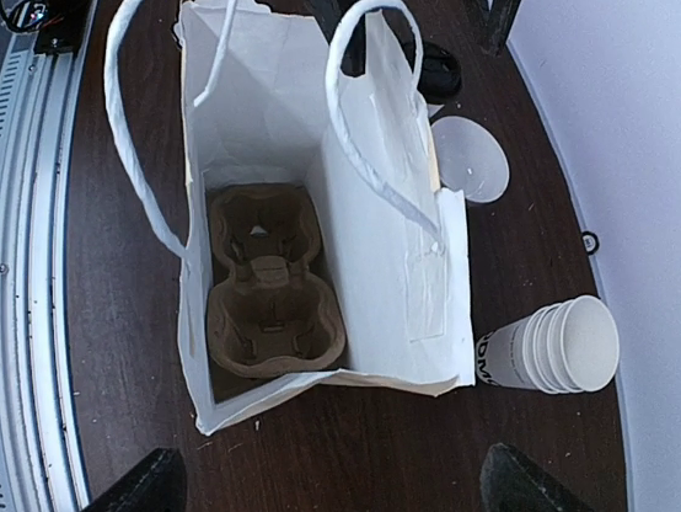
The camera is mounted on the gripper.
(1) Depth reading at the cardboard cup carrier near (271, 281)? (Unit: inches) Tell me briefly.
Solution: 13.8 inches, roughly.
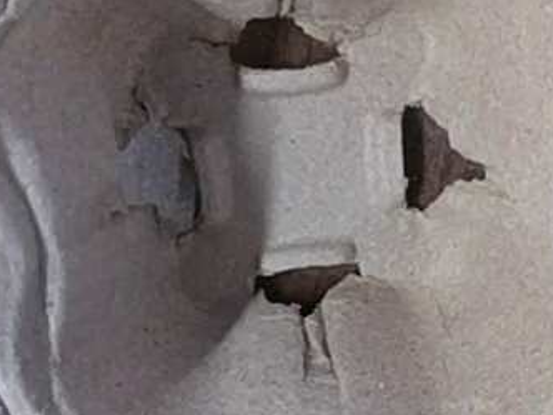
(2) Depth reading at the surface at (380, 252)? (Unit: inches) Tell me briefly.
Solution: 4.5 inches, roughly.
